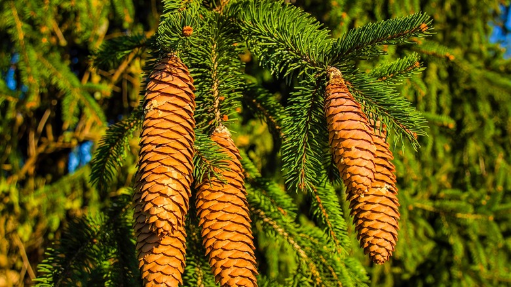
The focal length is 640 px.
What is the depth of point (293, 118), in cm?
43.4
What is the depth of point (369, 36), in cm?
41.7
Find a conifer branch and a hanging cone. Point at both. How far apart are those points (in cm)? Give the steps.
Conifer branch: at (304, 136), depth ≈ 42.6 cm
Hanging cone: at (378, 207), depth ≈ 41.2 cm
Gap across the image ≈ 6.5 cm
Depth gap = 42.6 - 41.2 = 1.4 cm
Total distance = sqrt(gap across the image^2 + depth gap^2) = sqrt(6.5^2 + 1.4^2) = 6.6 cm
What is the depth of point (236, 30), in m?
0.486
